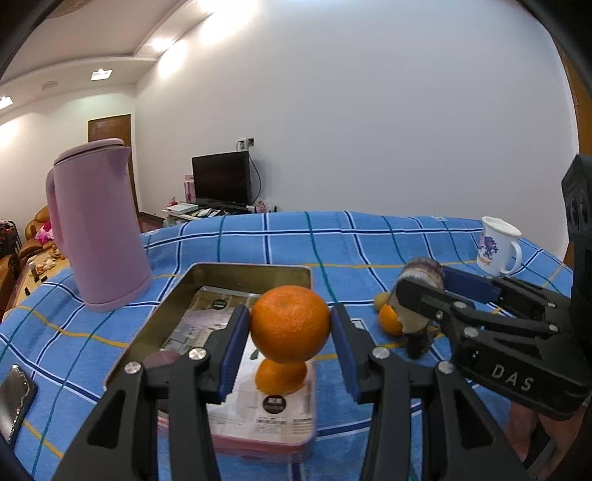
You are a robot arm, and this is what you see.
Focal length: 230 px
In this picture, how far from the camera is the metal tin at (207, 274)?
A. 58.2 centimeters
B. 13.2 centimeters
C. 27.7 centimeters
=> C
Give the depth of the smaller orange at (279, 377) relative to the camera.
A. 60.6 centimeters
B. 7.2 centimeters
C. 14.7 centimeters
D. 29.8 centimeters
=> C
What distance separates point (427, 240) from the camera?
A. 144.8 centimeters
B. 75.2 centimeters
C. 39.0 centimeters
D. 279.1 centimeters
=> C
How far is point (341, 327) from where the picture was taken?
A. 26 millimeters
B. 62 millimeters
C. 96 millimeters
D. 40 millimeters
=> C
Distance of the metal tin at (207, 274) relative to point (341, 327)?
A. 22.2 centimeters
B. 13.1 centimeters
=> A
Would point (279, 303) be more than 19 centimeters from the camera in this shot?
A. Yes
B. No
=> B
